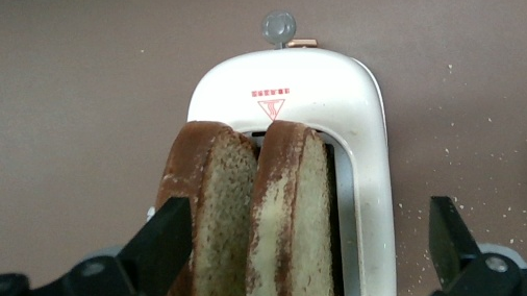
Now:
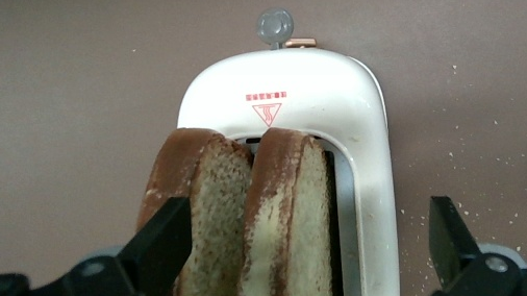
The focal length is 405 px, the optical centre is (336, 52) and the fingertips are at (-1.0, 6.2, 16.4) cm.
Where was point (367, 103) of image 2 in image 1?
[365, 100]
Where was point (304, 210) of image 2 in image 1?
[306, 195]
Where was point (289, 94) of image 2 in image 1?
[291, 90]
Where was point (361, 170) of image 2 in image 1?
[360, 162]
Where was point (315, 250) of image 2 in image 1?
[316, 234]
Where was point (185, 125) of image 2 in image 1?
[196, 118]
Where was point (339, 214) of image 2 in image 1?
[338, 204]
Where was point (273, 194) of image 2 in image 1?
[278, 178]
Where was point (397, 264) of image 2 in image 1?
[394, 255]
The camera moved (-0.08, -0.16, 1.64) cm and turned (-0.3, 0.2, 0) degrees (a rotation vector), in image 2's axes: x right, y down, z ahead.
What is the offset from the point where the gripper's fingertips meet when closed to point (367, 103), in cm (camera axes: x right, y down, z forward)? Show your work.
Same point in image 1: (365, 100)
Lens distortion: small
With the camera's turn undone = (365, 100) rotated by (0.3, -0.2, 0) degrees = (364, 98)
Disparity in y = 98 - 103 = -5 px, too small to triangulate
Depth by eye ≈ 23.4 cm
Right of the camera = (x - centre x) * depth / focal length = (367 - 336) * 23.4 / 405 = 1.8 cm
Down from the camera = (y - centre y) * depth / focal length = (103 - 52) * 23.4 / 405 = 2.9 cm
From the fingertips = (right, down, depth) - fingertips = (1.8, 2.9, 23.4) - (-1.0, 6.2, 16.4) = (2.8, -3.3, 7.0) cm
Would closing now pinch that exact spot? no
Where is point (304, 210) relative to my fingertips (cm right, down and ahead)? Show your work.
Same point in image 1: (306, 195)
Lens distortion: small
With the camera's turn undone = (306, 195) rotated by (0.3, -0.2, 0) degrees = (305, 193)
Disparity in y = 193 - 210 = -17 px
Pixels from centre = 193 - 52 = 141 px
Depth = (focal length * move down - pixels from centre * move ahead) / disparity = (405 * (-0.16) - 141 * 1.64) / (-17) = (-64.8 - 231.24) / (-17) = -296.04 / (-17) = 17.4 cm
Right of the camera = (x - centre x) * depth / focal length = (304 - 336) * 17.4 / 405 = -1.4 cm
Down from the camera = (y - centre y) * depth / focal length = (210 - 52) * 17.4 / 405 = 6.8 cm
From the fingertips = (right, down, depth) - fingertips = (-1.4, 6.8, 17.4) - (-1.0, 6.2, 16.4) = (-0.4, 0.6, 1.0) cm
Would closing now pinch that exact spot? maybe
